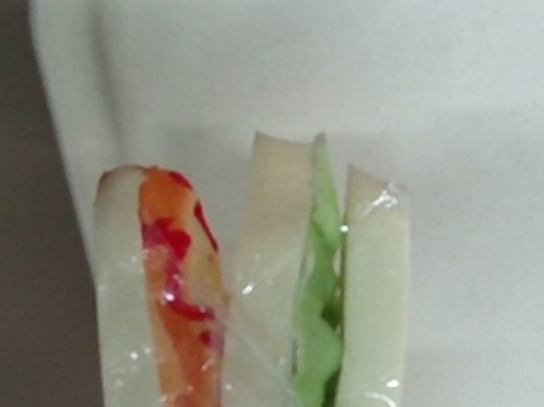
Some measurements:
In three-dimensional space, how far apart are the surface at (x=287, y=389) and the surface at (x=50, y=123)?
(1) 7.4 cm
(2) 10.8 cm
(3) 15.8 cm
(2)
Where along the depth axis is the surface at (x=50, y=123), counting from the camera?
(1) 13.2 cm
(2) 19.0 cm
(2)
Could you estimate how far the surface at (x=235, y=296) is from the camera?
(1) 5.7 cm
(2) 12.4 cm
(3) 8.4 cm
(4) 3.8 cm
(2)
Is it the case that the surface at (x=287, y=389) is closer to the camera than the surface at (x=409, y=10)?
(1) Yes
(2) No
(1)
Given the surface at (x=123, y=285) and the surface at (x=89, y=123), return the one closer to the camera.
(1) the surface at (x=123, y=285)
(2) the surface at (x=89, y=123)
(1)
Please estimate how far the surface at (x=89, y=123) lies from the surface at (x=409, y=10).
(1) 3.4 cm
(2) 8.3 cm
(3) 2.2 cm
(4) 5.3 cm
(2)
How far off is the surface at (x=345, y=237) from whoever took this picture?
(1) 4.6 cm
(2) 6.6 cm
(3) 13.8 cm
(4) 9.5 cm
(3)
